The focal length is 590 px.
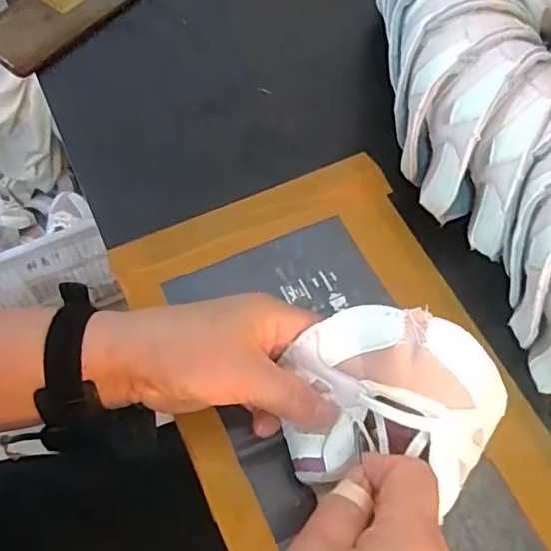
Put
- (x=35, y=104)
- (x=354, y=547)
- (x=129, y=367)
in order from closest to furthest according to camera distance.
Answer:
1. (x=354, y=547)
2. (x=129, y=367)
3. (x=35, y=104)

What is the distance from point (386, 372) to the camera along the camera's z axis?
0.32m

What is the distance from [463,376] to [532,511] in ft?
0.37

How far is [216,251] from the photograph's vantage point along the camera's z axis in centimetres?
42.7

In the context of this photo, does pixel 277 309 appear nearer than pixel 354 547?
No

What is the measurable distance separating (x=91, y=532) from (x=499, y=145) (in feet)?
1.52

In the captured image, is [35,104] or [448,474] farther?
[35,104]

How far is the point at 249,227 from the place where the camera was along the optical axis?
437mm

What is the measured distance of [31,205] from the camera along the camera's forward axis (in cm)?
114.3

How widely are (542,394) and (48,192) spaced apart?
1.01m

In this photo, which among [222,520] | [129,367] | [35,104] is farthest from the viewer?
[35,104]

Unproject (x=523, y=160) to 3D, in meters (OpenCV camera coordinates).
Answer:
(0.147, -0.070, 0.370)

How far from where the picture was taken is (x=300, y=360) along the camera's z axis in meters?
0.34

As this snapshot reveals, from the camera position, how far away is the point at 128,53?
1.641ft

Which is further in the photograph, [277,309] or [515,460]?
[515,460]

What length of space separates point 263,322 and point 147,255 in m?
0.13

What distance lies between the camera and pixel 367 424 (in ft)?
1.14

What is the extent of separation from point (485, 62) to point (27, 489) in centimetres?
51.0

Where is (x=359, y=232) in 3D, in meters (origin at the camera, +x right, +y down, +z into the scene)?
(0.064, -0.035, 0.471)

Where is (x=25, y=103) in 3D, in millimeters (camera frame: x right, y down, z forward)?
(-464, -320, 1024)

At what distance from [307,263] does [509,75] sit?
0.17 metres

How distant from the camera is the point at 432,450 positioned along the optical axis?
31.7 centimetres

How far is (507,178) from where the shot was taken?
0.38 meters
